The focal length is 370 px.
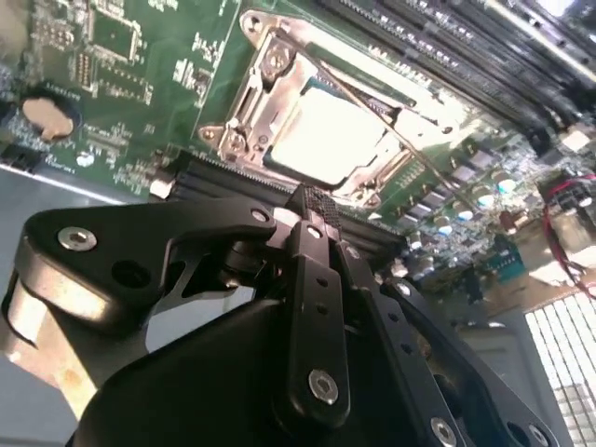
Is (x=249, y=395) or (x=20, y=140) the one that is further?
(x=20, y=140)

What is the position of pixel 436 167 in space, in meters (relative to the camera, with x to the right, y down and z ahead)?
(0.069, -0.028, 0.181)

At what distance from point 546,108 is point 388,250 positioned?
0.113 metres

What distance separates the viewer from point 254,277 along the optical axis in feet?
0.362

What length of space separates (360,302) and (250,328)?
0.033 m

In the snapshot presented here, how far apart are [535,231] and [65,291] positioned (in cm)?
22.9

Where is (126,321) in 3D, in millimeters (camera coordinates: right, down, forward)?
(-31, 18, 67)

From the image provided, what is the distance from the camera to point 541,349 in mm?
211

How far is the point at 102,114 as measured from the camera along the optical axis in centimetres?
16.6

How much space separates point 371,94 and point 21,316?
0.135 m

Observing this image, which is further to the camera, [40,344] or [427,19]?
[427,19]

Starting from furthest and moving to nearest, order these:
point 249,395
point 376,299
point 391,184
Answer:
point 391,184 → point 376,299 → point 249,395

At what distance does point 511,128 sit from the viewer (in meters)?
0.164

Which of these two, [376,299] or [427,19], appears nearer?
[376,299]

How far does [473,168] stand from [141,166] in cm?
16.6

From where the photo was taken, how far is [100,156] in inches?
7.33

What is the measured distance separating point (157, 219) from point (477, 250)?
21.2cm

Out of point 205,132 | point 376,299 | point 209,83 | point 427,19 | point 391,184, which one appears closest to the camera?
point 376,299

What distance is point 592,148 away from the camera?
0.166m

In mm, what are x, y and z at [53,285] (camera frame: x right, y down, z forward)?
(-43, 11, 64)

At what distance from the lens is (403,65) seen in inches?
5.59

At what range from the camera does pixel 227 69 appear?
0.147m

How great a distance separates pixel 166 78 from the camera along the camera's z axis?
151 millimetres
